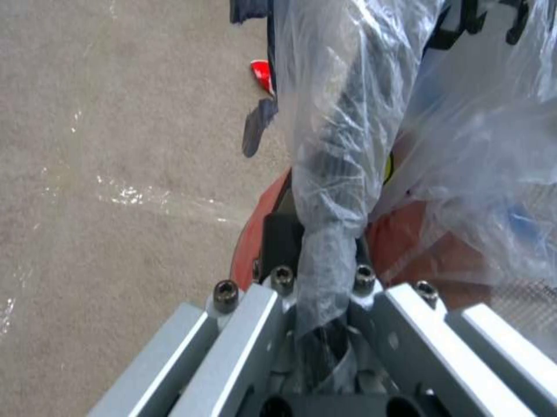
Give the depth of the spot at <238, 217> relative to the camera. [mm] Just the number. 610
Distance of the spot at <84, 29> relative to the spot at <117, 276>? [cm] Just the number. 46.5
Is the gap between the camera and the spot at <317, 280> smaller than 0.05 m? No
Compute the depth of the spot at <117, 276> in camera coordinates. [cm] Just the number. 47.1
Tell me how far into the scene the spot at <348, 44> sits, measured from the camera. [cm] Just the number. 9.2
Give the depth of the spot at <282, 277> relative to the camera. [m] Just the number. 0.102
